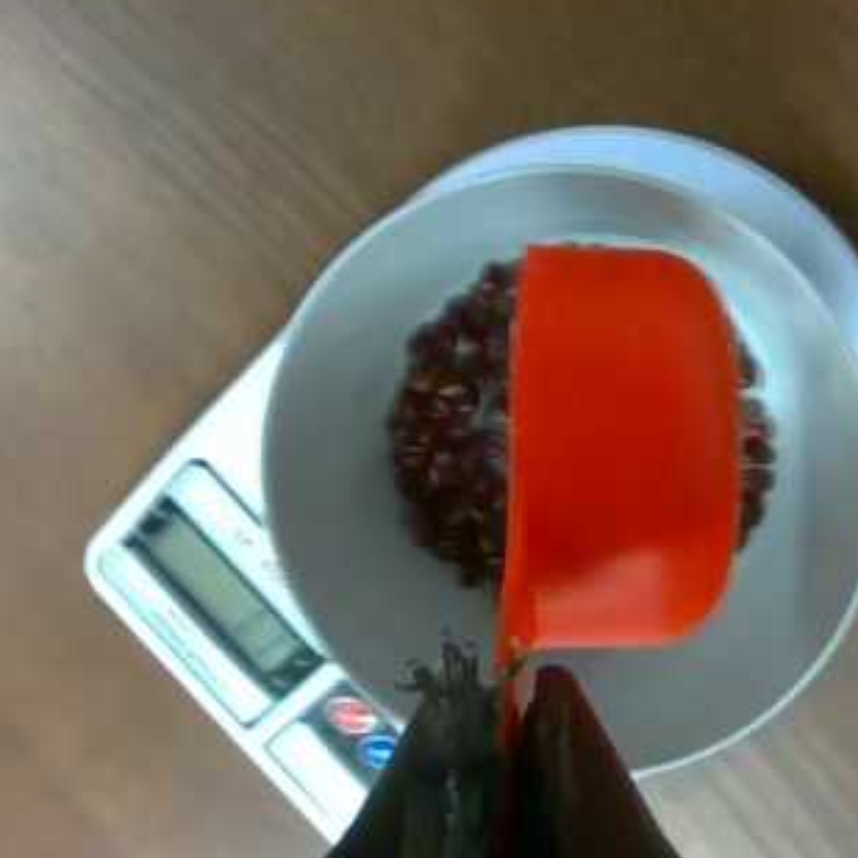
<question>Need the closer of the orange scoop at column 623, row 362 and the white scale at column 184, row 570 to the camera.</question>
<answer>Looks like the orange scoop.</answer>
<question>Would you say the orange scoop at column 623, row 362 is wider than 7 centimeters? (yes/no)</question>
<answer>No</answer>
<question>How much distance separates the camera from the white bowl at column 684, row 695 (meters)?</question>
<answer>The white bowl at column 684, row 695 sits about 0.186 meters away.</answer>
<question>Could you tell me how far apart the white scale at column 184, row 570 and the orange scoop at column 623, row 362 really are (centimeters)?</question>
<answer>Looks like 19.0 centimeters.</answer>
